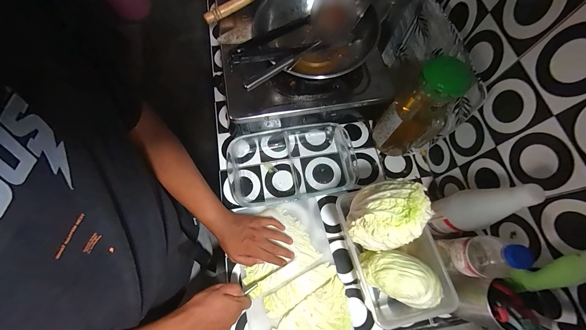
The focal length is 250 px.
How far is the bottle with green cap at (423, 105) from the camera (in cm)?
51.4
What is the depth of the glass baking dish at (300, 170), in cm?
58.6
